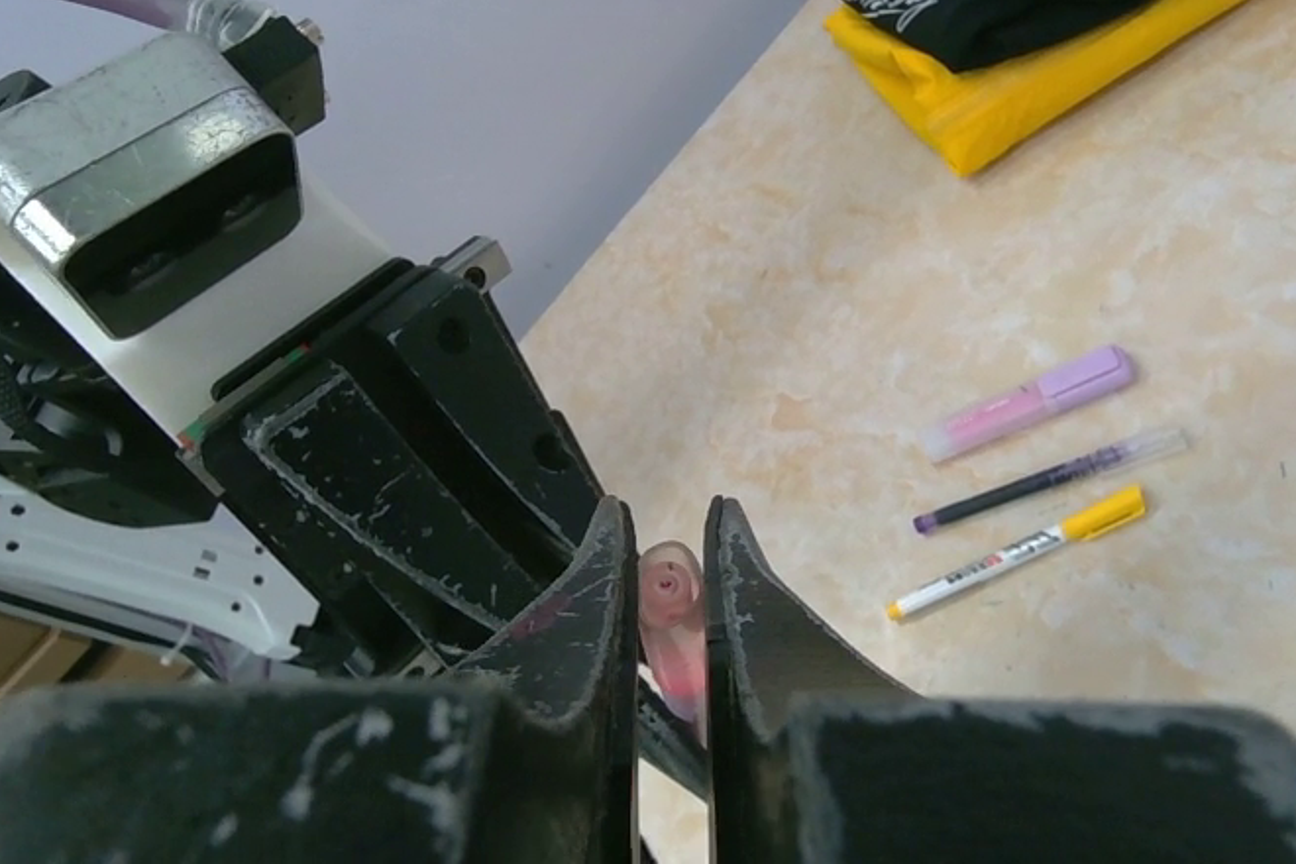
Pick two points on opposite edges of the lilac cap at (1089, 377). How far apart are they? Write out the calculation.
True size ≈ 4.5 cm
Opposite edges: (1046, 397), (1130, 359)
Size in pixels = √((1130 - 1046)² + (397 - 359)²) = 92 px
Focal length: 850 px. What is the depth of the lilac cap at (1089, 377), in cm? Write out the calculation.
Depth = focal length × true size / size in pixels = 850 × 4.5 / 92 = 41.6 cm
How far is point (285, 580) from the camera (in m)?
0.487
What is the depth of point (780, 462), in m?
0.555
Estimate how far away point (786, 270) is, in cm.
64.1
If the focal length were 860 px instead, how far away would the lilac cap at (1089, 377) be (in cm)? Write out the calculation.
Depth = focal length × true size / size in pixels = 860 × 4.5 / 92 = 42.1 cm
